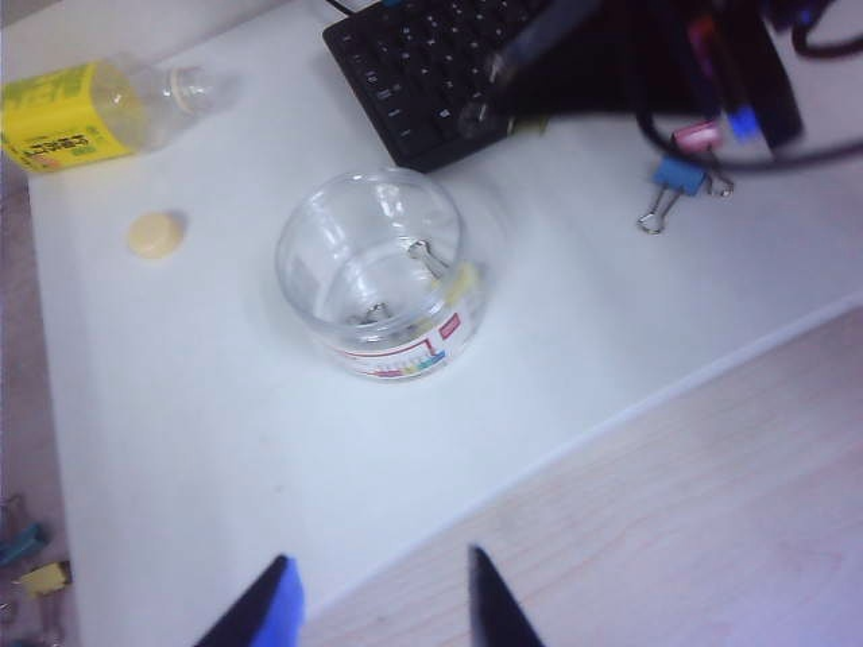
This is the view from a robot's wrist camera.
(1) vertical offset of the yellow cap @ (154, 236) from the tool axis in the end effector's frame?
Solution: Down 7.0 cm.
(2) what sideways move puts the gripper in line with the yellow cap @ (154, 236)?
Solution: Left 18.9 cm.
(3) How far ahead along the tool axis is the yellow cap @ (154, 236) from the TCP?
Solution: Approx. 32.7 cm.
